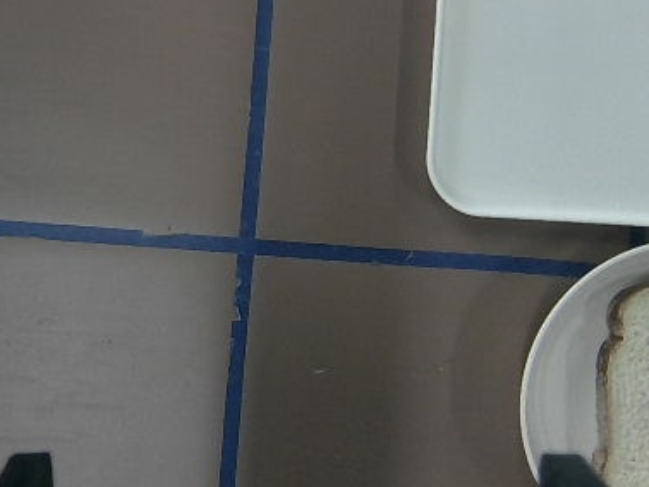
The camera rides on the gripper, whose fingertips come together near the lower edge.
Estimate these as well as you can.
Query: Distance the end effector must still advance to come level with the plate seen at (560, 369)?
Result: Approx. 12.5 inches.
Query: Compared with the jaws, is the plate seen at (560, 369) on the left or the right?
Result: Going by the photo, right.
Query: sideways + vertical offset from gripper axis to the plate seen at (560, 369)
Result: Move 7.5 inches right and 3.5 inches down.
